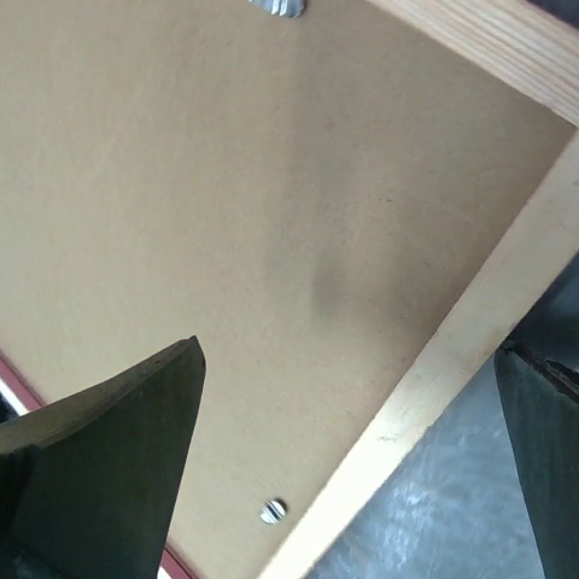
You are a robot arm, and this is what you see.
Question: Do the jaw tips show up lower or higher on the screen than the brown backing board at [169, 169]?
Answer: lower

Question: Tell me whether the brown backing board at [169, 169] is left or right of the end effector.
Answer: left

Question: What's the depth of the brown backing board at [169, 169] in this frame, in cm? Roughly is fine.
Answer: 20 cm

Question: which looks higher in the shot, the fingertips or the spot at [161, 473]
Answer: the fingertips

